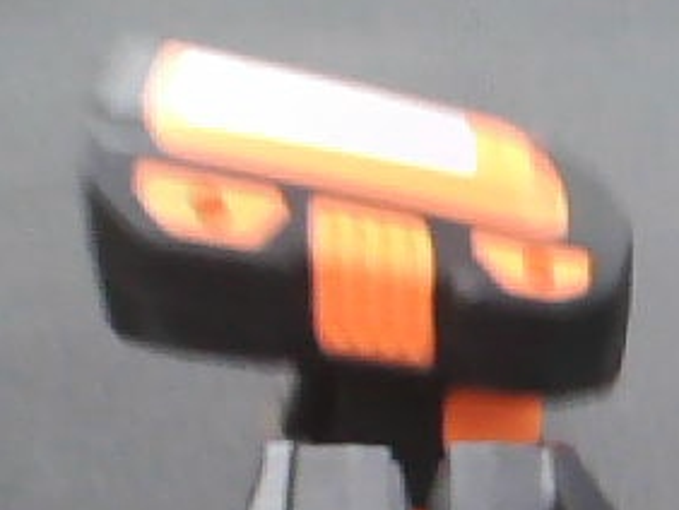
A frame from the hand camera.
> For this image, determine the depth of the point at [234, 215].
201 millimetres.
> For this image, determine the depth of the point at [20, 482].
403 millimetres.
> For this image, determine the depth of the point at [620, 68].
655 millimetres.
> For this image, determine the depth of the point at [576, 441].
406 millimetres.
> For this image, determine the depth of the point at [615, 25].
706 millimetres.
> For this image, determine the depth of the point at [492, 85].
641 millimetres.
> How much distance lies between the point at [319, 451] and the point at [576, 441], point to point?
Roughly 306 millimetres in a straight line.
